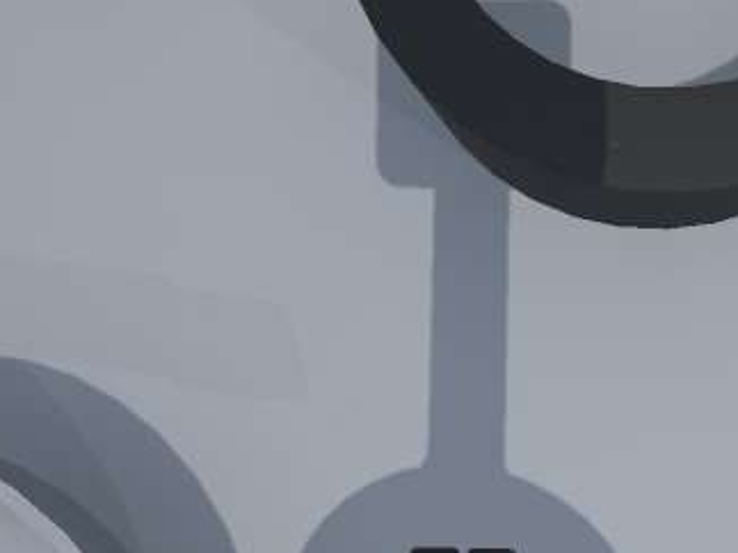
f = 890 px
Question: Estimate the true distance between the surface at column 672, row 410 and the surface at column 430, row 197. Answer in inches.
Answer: around 2.5 inches

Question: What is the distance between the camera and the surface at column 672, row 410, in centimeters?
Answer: around 16.8 centimeters

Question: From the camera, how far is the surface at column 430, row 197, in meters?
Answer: around 0.183 meters

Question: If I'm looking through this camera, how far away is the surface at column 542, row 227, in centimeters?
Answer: around 17.7 centimeters

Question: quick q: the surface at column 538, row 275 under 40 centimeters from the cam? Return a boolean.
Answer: true

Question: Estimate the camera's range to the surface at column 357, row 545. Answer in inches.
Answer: around 7.2 inches

